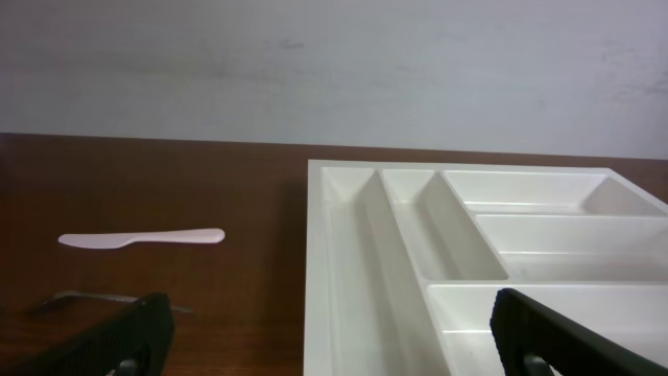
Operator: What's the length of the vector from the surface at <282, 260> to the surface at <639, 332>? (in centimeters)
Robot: 33.8
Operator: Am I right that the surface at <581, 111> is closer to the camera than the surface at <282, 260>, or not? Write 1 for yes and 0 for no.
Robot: 0
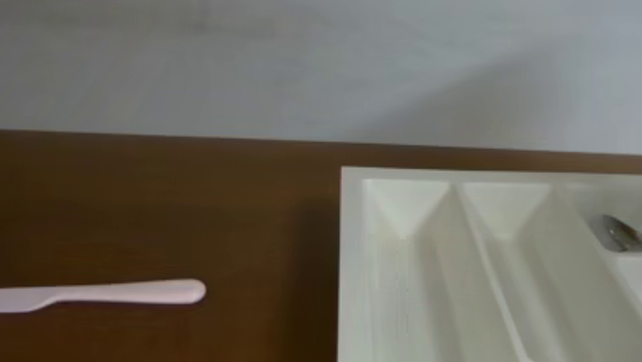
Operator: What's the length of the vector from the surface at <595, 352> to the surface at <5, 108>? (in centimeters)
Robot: 61.9
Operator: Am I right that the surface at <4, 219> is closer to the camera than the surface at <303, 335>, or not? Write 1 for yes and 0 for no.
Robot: 0
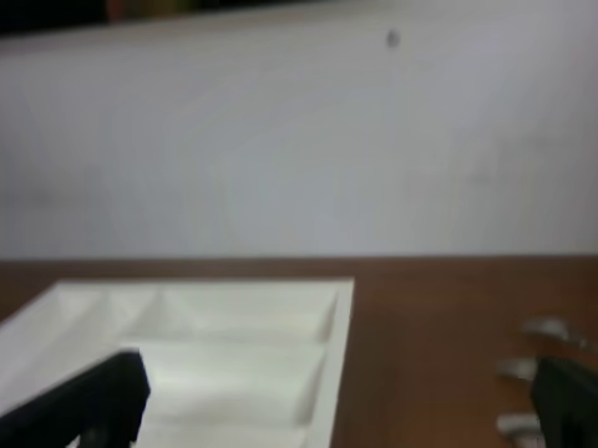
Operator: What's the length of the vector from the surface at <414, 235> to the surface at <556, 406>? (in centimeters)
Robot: 58.1
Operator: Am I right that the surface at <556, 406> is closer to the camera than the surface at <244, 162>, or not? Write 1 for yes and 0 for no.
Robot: 1
